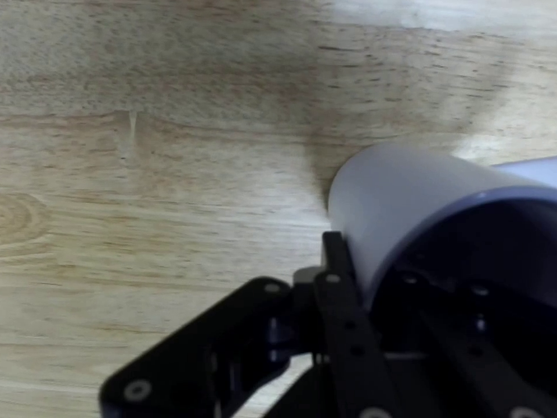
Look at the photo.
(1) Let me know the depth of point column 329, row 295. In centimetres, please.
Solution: 11.8 cm
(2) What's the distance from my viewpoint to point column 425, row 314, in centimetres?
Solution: 10.3 cm
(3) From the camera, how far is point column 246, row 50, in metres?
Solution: 0.220 m
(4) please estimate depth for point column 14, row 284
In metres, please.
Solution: 0.269 m
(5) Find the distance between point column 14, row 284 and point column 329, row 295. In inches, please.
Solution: 9.4 in
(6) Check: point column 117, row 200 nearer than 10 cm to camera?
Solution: No
